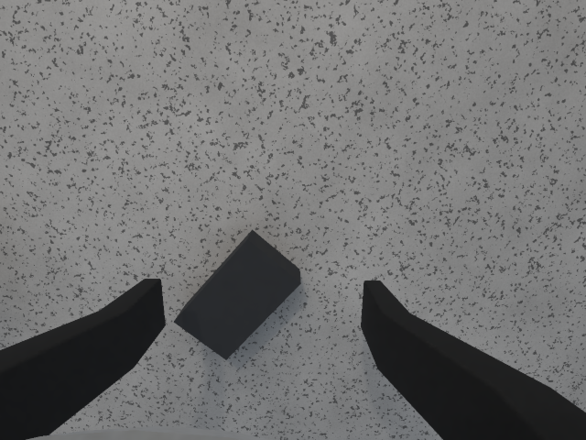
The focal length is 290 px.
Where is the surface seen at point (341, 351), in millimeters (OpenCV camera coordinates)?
(26, 70, 152)

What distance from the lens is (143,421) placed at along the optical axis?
0.530 feet

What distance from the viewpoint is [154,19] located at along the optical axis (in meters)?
0.115

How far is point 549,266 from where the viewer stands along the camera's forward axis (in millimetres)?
142

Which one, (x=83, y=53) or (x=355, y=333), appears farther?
(x=355, y=333)

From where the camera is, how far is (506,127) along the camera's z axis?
126 millimetres

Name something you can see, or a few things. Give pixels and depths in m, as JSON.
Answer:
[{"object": "block", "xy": [239, 295], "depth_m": 0.127}]

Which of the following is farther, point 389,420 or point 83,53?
point 389,420

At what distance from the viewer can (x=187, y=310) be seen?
0.128 metres

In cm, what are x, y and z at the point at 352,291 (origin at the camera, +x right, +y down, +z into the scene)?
(3.0, 3.6, 14.4)

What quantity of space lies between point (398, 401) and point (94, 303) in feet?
0.560

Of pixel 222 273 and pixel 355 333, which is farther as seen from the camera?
pixel 355 333

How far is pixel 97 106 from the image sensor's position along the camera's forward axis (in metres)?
0.123

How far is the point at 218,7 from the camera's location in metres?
0.114

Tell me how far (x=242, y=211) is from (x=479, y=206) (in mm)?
111

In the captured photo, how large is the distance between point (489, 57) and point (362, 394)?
0.175 metres

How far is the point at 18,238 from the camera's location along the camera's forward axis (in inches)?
5.35

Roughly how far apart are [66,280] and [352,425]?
172mm
